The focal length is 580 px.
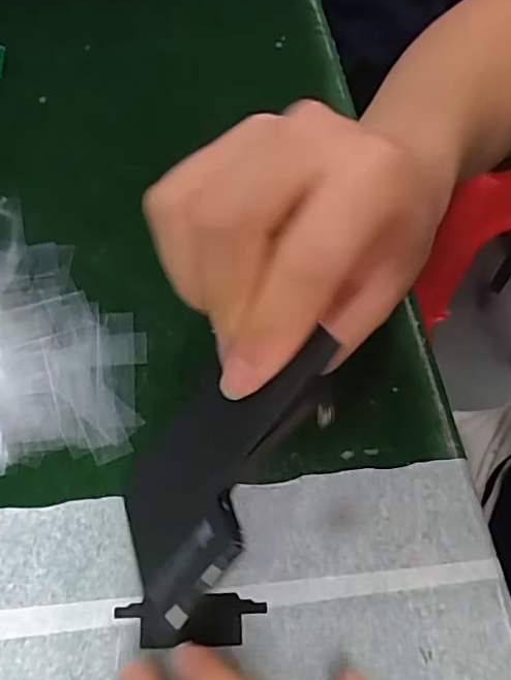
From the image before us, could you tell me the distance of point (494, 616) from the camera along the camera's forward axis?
212 millimetres

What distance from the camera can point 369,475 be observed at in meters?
0.24

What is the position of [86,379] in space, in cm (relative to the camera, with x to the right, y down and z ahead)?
(-7.7, 2.1, 25.9)

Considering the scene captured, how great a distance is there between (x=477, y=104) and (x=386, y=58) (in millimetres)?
392

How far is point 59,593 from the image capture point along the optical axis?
209mm

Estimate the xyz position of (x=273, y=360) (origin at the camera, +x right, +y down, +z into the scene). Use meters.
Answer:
(0.005, 0.007, 0.154)

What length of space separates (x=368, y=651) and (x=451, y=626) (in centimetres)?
3.3

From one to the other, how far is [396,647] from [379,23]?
0.63 meters

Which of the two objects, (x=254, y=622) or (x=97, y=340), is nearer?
(x=254, y=622)

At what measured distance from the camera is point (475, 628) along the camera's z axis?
21.0cm

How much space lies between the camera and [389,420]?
25.6 centimetres

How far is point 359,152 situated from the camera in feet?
0.53

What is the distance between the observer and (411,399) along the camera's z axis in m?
0.27

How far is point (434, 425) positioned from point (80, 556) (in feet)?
0.53

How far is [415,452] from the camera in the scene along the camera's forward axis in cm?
24.9

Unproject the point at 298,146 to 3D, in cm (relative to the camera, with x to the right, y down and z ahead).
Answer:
(1.1, -4.8, 15.9)

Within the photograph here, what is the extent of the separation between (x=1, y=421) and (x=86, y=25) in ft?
0.92

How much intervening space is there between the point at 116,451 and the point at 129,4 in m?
0.32

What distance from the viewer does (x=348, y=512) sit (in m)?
0.23
